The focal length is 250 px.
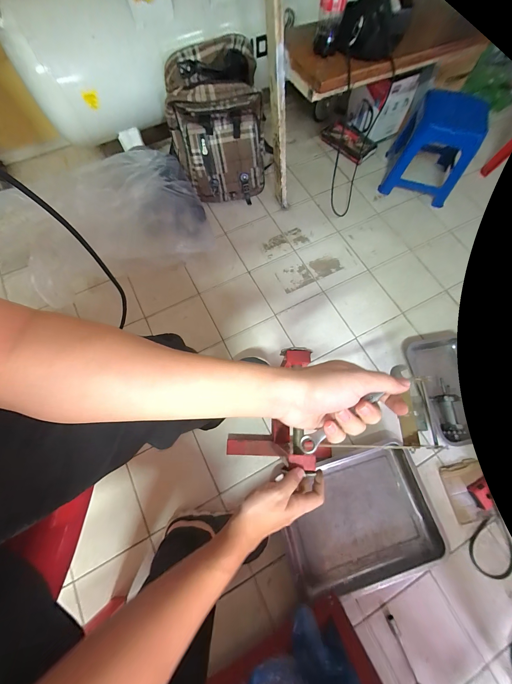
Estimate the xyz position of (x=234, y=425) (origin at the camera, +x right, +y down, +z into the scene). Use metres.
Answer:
(-0.063, 0.245, 0.729)

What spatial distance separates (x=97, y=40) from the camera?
2.471 ft

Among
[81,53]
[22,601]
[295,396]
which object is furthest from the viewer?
[81,53]

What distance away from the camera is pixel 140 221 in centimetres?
80.9

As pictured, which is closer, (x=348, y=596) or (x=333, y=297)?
(x=348, y=596)

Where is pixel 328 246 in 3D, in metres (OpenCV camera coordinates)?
(0.265, -0.349, 0.920)

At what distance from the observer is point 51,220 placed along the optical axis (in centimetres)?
64.5

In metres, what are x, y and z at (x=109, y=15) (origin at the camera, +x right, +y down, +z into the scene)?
(-0.398, -0.887, 0.680)

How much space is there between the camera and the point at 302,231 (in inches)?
36.90

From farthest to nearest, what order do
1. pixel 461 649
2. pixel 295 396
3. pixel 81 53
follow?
pixel 81 53
pixel 461 649
pixel 295 396

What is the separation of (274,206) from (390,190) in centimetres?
44.7

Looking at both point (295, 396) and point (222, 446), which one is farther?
point (222, 446)

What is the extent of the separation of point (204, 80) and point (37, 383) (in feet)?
2.906

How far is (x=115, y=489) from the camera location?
690 mm

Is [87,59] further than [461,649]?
Yes

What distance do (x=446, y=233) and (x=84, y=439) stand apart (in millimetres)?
1183

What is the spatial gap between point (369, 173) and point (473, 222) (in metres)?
0.420

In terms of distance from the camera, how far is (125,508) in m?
0.673

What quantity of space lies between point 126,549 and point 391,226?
1.308 m

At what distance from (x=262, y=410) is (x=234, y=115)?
3.040 ft

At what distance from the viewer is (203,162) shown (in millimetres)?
877

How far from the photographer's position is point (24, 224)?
630mm

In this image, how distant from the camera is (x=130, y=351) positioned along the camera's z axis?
0.697ft
